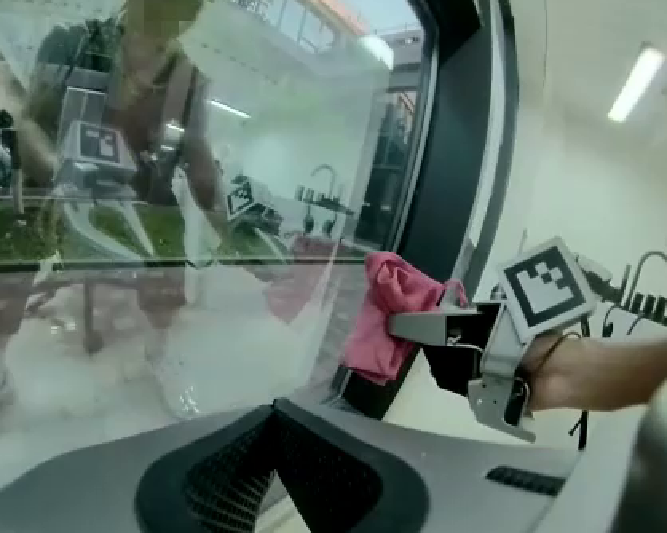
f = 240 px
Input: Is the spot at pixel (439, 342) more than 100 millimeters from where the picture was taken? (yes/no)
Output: Yes.
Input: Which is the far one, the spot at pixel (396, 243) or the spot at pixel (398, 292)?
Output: The spot at pixel (396, 243).
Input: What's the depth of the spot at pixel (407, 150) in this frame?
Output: 398 millimeters.
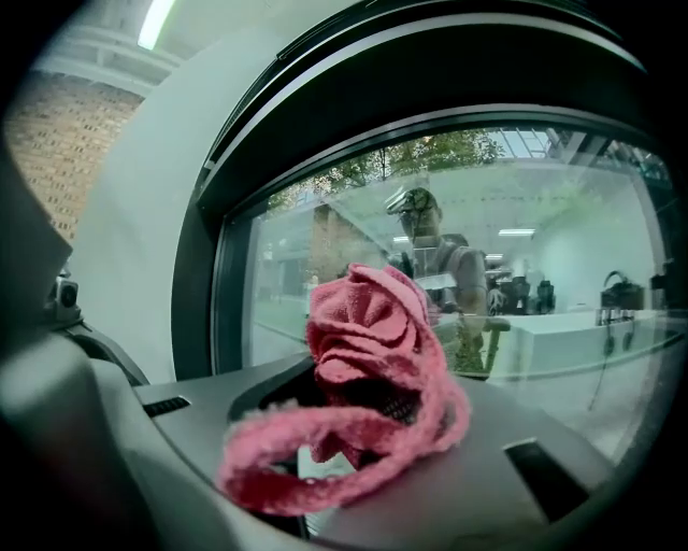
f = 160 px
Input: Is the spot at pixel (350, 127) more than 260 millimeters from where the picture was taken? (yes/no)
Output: No.
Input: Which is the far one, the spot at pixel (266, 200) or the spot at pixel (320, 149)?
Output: The spot at pixel (266, 200).
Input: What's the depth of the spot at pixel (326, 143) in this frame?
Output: 169 millimeters.
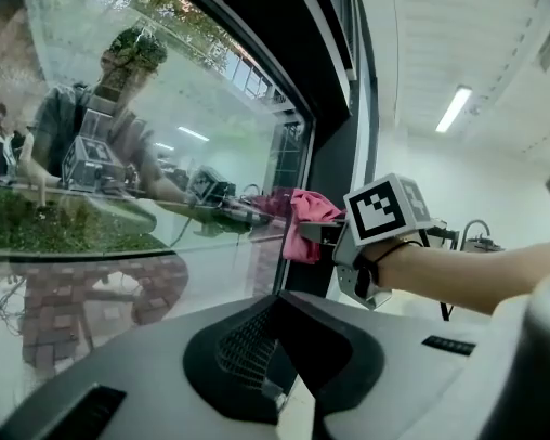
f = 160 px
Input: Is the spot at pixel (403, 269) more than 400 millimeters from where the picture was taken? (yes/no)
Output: No.
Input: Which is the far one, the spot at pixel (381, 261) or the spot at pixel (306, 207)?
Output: The spot at pixel (306, 207).
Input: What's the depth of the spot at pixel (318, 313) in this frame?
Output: 76 millimeters.
